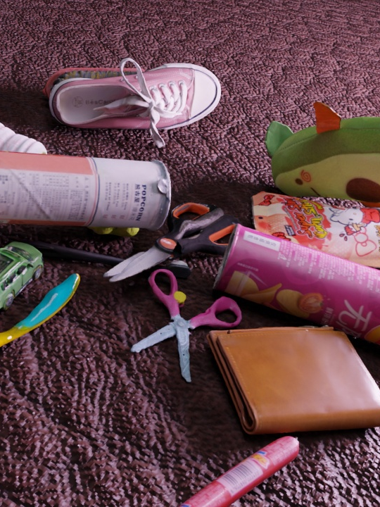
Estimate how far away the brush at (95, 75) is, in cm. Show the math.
Edge pixels: (42, 92), (135, 69)
Physical size parallel to the image plane ~ 13.5 cm
Size in the image = sqrt((135 - 42)**2 + (92 - 69)**2) = 96 px
Focal length ~ 650 px
Depth = focal length * physical size / size in the image = 650 * 13.5 / 96 = 91.4 cm
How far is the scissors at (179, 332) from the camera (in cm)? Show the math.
Edge pixels: (148, 278), (239, 324)
Physical size parallel to the image plane ~ 9.3 cm
Size in the image = sqrt((239 - 148)**2 + (324 - 278)**2) = 102 px
Depth = focal length * physical size / size in the image = 650 * 9.3 / 102 = 59.3 cm
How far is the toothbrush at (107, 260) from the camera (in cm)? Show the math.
Edge pixels: (24, 242), (191, 270)
Physical size parallel to the image plane ~ 16.9 cm
Size in the image = sqrt((191 - 24)**2 + (270 - 242)**2) = 169 px
Depth = focal length * physical size / size in the image = 650 * 16.9 / 169 = 65.0 cm
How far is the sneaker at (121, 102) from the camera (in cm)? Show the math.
Edge pixels: (44, 89), (216, 106)
Physical size parallel to the image plane ~ 22.7 cm
Size in the image = sqrt((216 - 44)**2 + (106 - 89)**2) = 173 px
Depth = focal length * physical size / size in the image = 650 * 22.7 / 173 = 85.3 cm
